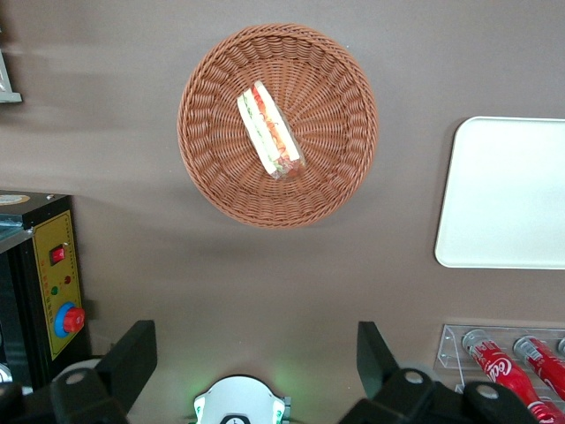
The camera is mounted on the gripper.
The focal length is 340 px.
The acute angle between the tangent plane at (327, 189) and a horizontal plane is 51 deg.
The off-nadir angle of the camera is 17 deg.
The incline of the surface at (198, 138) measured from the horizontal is 58 deg.
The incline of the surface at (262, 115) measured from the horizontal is 47 deg.
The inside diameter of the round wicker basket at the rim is 11 inches.
